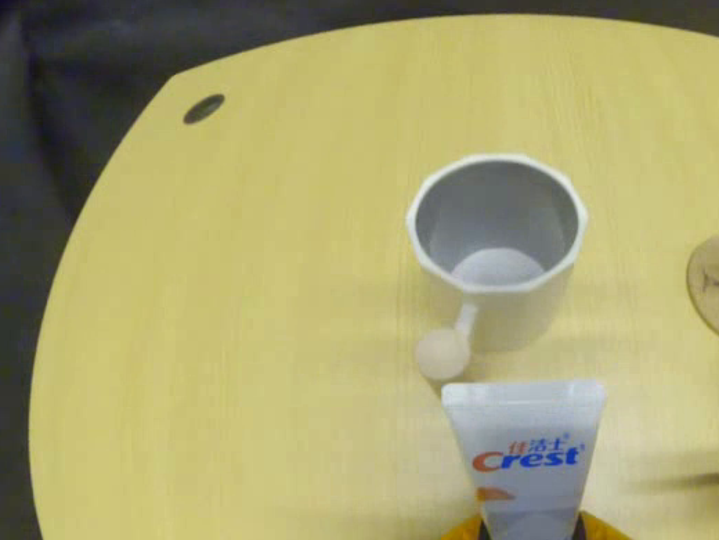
From the surface at (694, 39) to the surface at (687, 154) it is 31 centimetres.
Looking at the surface at (694, 39) and the surface at (354, 263), the one further back is the surface at (694, 39).
Between the surface at (226, 342) and the surface at (195, 219), the one more in the foreground is the surface at (226, 342).
In this image, the depth of the surface at (183, 276) is roughly 40 centimetres.
The distance from the camera to the surface at (687, 154) comes out to 31 centimetres.
The surface at (219, 281) appears at a camera distance of 38 centimetres.
The segment joining the surface at (226, 342) and the surface at (219, 281) has a length of 6 centimetres.
